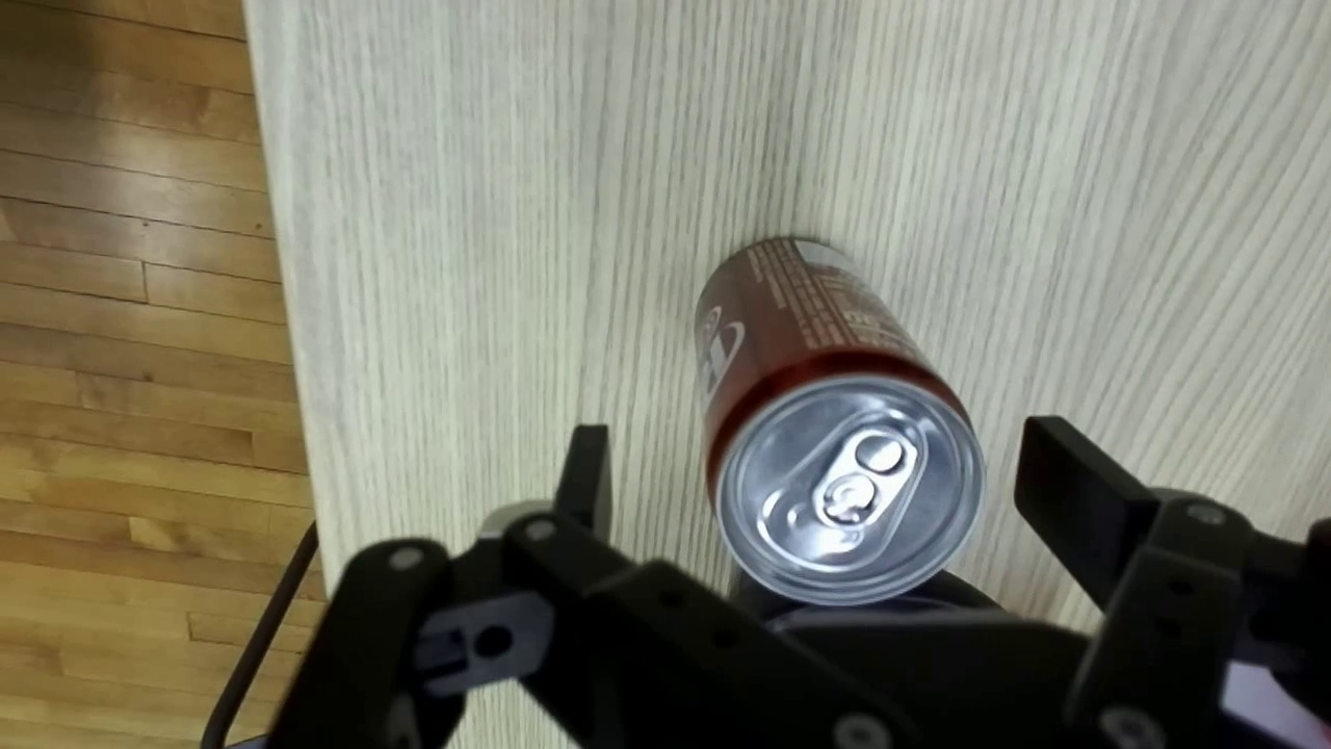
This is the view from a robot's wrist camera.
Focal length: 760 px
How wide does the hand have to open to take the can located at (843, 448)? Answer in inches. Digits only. 1.9
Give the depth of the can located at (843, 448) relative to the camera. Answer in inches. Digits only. 5.8
